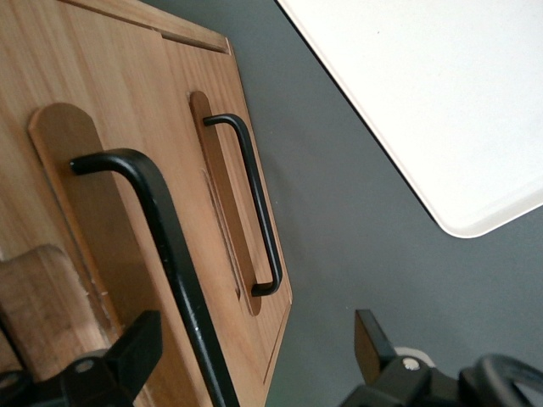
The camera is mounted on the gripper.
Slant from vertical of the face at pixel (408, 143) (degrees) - 90°
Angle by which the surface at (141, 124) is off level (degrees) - 88°
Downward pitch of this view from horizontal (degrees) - 66°
